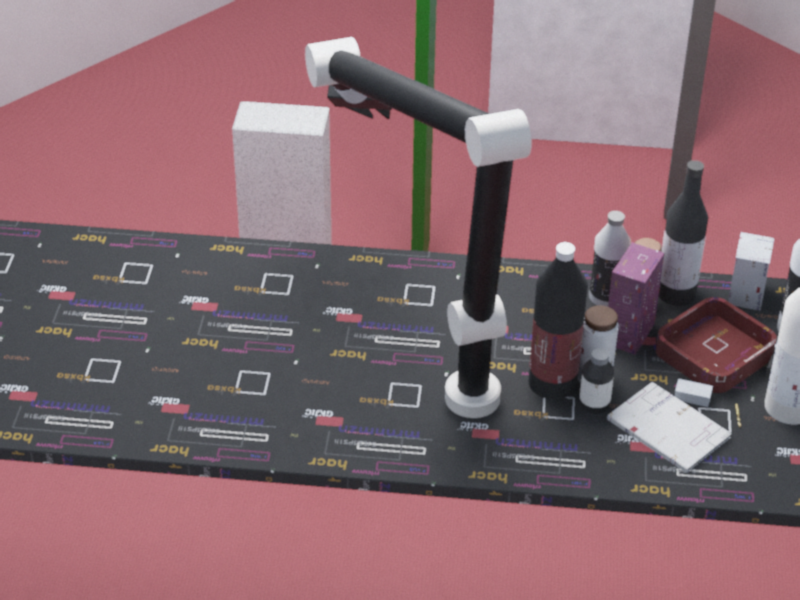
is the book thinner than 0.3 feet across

No.

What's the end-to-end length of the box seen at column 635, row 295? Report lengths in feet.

0.6 feet.

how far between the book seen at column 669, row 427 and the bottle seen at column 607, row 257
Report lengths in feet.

1.2 feet.

